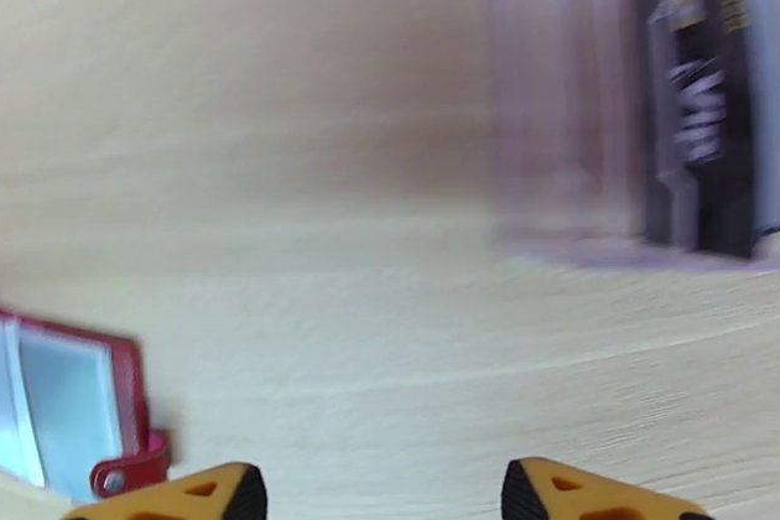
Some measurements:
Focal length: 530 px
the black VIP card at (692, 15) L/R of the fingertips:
Right.
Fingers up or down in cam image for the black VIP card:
Up.
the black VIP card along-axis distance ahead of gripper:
8.7 centimeters.
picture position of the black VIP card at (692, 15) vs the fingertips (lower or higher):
Higher.
